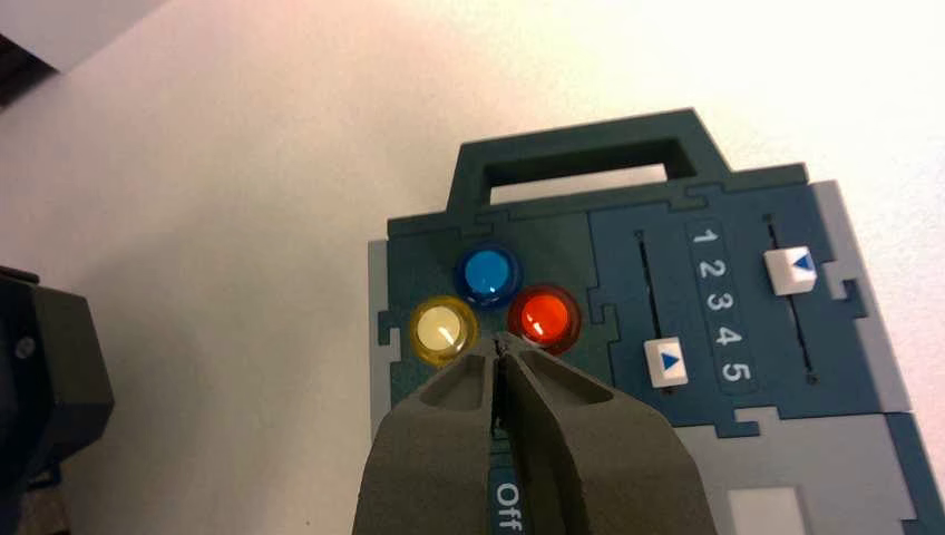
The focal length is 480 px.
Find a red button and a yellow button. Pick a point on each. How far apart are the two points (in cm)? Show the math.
Red button: pixel (544, 318), depth ~ 20.5 cm
Yellow button: pixel (442, 330), depth ~ 21.2 cm
Offset across the image ~ 4.5 cm
Depth offset = 21.2 - 20.5 = 0.7 cm
Total distance = sqrt(offset across the image**2 + depth offset**2) = sqrt(4.5**2 + 0.7**2) = 4.6 cm
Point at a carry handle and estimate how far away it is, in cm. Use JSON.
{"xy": [581, 166], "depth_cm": 24.1}
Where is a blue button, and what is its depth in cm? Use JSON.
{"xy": [489, 275], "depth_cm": 21.5}
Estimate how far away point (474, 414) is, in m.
0.09
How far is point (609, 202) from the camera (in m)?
0.22
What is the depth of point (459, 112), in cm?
35.1
